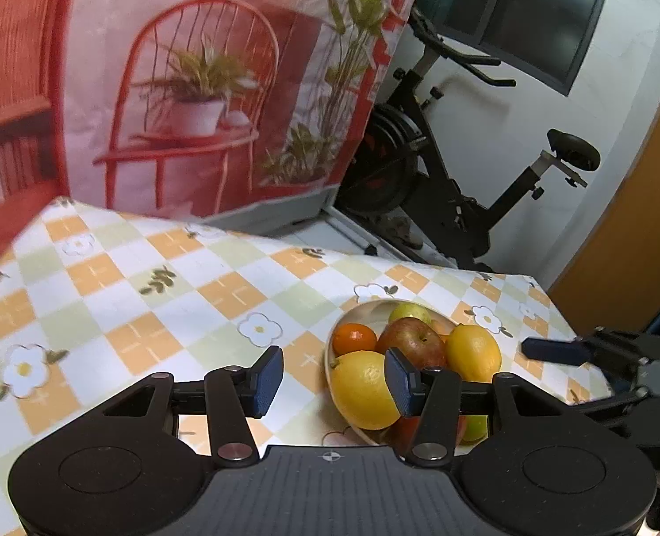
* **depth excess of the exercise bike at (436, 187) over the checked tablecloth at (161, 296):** 910 mm
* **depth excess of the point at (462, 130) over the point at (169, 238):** 949 mm
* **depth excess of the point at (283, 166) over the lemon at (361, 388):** 811 mm
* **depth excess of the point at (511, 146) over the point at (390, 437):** 972 mm
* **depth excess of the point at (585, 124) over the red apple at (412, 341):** 687 mm
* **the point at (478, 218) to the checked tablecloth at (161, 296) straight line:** 1131 mm
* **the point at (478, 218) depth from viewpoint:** 1144 mm
